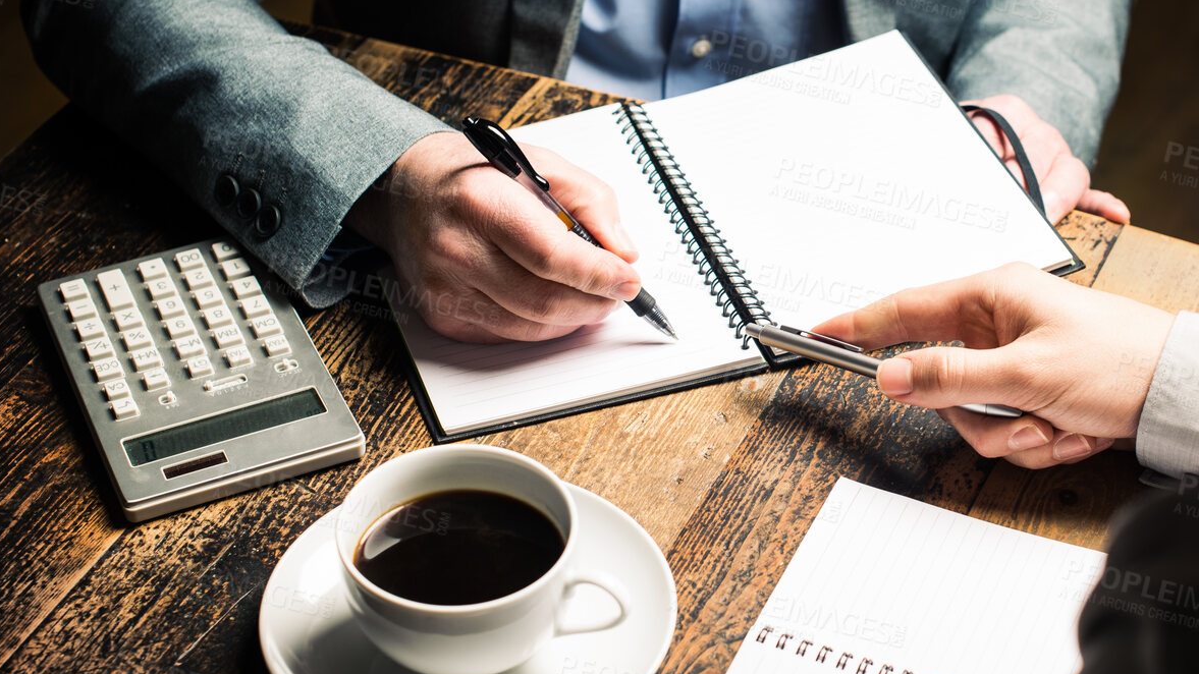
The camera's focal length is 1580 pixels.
### Measure how far the open spiral notebook seen at 753,228 and the calculator seen at 196,378 are from each other. Measure in inches.
Just about 10 inches.

### Find the depth of the spot at pixel 793,361. Measure in inches.
About 26 inches.

### What's the length of the vector from the spot at pixel 143,447 to the spot at pixel 1085,379 (inches)?
14 inches or so.

### Estimate the distance between the camera and the calculator. Measure in inches.
That's 25 inches.

### Depth of the open spiral notebook seen at 753,228 from the viewer (inches)?
Roughly 28 inches from the viewpoint.

### How far away from the viewer does the spot at pixel 704,346 sit (inches)?
26 inches from the camera.

